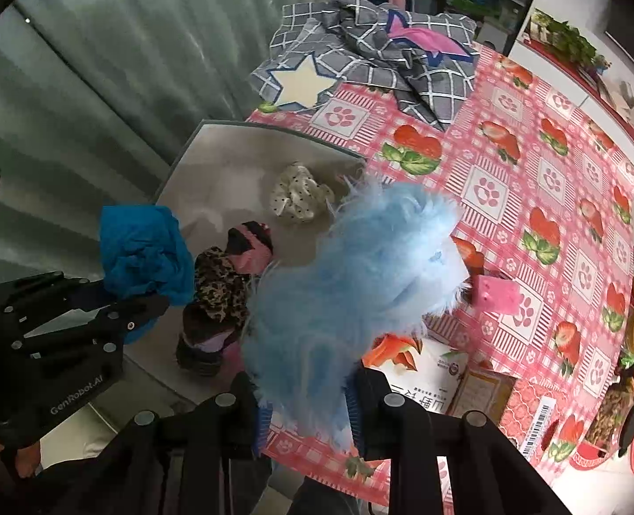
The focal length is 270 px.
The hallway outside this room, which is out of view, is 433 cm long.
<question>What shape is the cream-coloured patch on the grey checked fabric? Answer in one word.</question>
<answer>Star</answer>
<question>farther from camera: the surface at (x=242, y=104) or the surface at (x=293, y=486)?</question>
<answer>The surface at (x=242, y=104), it's more distant.</answer>
<question>Let me know whether the surface at (x=273, y=151) is farther from the camera than 20 centimetres.</question>
<answer>yep</answer>
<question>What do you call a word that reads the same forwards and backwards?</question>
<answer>A word that reads the same in both directions is called a palindrome.</answer>
<question>Depth reading at the surface at (x=384, y=173) in centimetres? Round it.</question>
<answer>35 centimetres, roughly.</answer>
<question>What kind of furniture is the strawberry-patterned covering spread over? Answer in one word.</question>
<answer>Table</answer>
<question>From this vantage point, how far off is the table at (x=529, y=189) in centimetres? Round it.</question>
<answer>The depth is 33 centimetres.</answer>
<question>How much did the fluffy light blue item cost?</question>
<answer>I can't tell its price from the photo.</answer>
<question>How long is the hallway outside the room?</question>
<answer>433 cm</answer>
